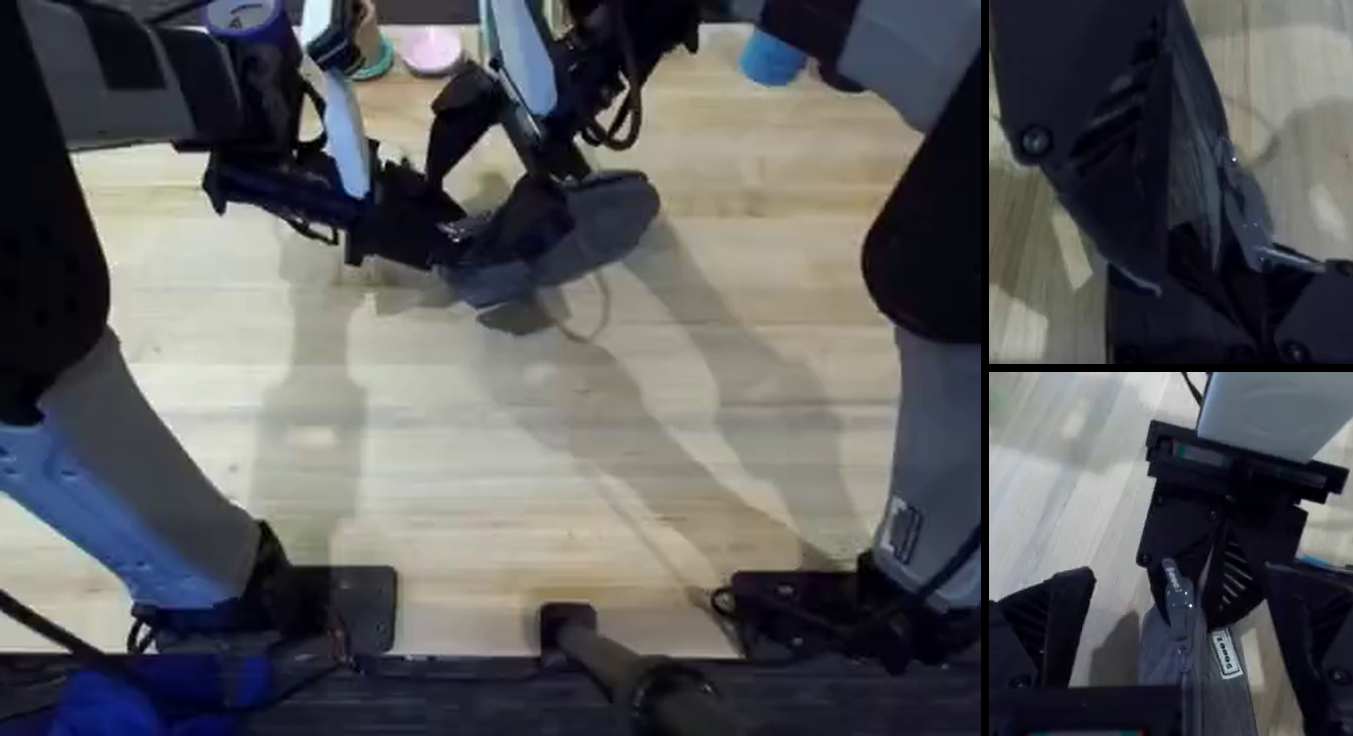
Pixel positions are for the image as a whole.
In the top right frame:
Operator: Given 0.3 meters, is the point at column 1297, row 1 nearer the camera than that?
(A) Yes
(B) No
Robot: B
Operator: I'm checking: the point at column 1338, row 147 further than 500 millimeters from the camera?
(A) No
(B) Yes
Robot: A
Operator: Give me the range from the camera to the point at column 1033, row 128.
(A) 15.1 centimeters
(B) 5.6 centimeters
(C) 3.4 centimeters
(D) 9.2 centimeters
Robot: D
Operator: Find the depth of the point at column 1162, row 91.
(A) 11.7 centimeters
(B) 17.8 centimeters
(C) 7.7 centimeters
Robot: A
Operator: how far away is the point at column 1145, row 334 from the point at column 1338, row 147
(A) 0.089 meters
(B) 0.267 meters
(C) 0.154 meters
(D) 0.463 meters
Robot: B
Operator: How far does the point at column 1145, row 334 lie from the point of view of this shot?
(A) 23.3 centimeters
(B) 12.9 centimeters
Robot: B
